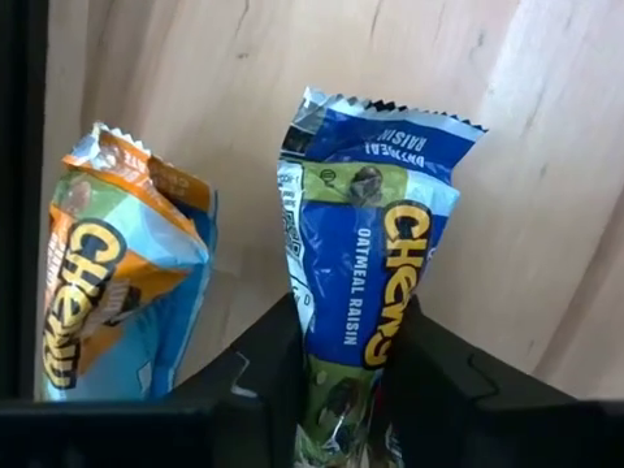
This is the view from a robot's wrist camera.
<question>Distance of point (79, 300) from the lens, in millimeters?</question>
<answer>70 mm</answer>
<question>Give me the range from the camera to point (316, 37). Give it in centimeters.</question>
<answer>8.7 cm</answer>
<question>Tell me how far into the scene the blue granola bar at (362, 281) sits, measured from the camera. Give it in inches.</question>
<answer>3.0 in</answer>
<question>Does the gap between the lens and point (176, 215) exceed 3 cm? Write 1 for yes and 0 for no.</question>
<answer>1</answer>
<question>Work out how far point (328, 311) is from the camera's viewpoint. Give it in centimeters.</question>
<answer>7.7 cm</answer>
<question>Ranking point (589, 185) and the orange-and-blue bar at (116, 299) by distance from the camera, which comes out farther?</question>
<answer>point (589, 185)</answer>
